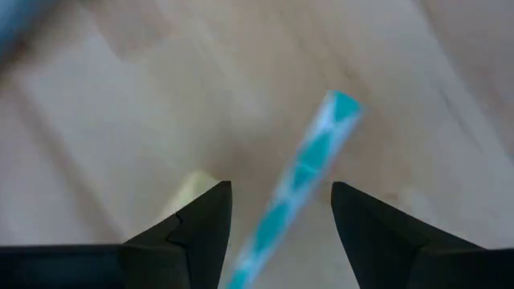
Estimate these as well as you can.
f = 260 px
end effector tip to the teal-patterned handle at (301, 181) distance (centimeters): 1.4
